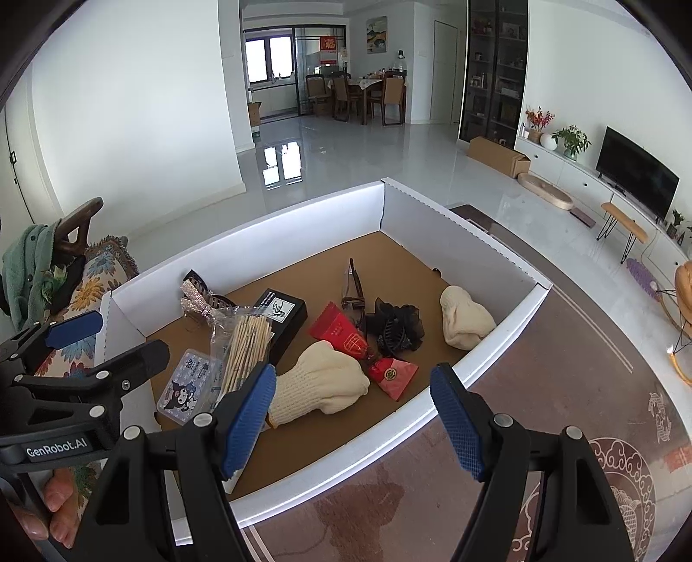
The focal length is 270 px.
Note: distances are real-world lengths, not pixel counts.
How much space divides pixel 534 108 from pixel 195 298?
318.7cm

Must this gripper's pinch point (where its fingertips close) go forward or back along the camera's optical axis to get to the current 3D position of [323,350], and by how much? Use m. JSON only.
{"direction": "forward", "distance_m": 0.124}

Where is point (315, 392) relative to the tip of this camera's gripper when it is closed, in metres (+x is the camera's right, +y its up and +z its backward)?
(-0.034, -0.052, -0.105)

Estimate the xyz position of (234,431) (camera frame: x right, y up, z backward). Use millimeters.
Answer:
(-35, -41, -67)

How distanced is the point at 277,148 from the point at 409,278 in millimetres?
3023

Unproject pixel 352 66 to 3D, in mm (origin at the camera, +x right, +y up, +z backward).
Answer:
(33, 4204, -3535)

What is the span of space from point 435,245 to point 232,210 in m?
1.718

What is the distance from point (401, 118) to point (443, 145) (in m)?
1.210

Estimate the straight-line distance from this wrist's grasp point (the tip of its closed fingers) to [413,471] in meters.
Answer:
0.161

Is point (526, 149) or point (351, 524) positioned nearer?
point (351, 524)

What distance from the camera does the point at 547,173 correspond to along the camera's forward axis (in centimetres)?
190.8

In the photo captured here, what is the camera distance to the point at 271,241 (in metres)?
0.368

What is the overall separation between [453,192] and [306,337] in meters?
1.914

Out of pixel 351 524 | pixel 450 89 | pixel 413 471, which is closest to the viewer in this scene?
pixel 351 524

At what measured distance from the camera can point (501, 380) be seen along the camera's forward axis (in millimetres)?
266

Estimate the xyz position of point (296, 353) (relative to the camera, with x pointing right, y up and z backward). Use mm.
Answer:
(-63, -67, -302)

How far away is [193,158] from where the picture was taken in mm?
1437

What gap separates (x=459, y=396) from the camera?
82 mm

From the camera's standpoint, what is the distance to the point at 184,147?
1.338 meters

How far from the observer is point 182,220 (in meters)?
1.660

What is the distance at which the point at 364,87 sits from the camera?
2924 mm

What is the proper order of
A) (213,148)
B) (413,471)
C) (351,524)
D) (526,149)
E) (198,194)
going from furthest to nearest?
(526,149)
(198,194)
(213,148)
(413,471)
(351,524)

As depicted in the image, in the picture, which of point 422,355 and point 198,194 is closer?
point 422,355

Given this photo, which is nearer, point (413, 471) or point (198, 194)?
point (413, 471)

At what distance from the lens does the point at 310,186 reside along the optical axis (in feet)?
6.068

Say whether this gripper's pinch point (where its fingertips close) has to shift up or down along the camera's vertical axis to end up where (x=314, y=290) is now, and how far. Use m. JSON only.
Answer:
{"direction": "up", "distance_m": 0.044}

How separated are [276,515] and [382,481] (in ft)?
0.345
